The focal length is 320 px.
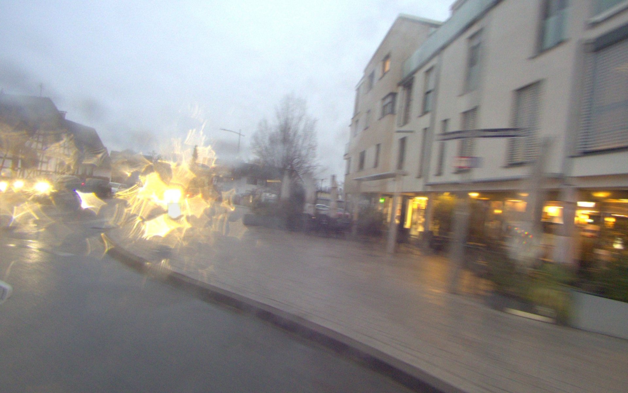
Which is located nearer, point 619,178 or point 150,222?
point 619,178

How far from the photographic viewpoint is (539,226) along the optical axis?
5.79 m

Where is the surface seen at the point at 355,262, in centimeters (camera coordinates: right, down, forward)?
(99, 138, 807)

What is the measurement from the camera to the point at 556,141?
18.6 ft

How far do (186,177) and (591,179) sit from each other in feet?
253

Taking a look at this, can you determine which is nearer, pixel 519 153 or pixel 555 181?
pixel 555 181

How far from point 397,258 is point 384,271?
10.5ft

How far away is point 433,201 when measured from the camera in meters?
15.6

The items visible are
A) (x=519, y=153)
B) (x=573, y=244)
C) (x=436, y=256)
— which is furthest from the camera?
(x=436, y=256)

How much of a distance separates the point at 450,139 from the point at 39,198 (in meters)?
19.2

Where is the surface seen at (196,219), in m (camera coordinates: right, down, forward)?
(-6.80, 0.77, 18.46)

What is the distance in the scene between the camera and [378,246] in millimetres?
13880

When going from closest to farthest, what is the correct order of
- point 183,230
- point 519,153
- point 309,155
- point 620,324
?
point 620,324, point 519,153, point 183,230, point 309,155

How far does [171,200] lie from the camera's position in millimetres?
60013

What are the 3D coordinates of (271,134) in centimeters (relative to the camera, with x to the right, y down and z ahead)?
(-303, -471, 2230)

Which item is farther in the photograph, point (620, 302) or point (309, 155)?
point (309, 155)

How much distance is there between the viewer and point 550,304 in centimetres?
522

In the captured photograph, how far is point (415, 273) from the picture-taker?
7821 mm

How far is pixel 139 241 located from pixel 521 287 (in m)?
8.52

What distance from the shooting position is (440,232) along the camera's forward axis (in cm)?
1575

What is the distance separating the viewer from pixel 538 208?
5.67 meters

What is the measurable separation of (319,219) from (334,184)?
2833 millimetres

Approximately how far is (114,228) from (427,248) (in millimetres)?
13281
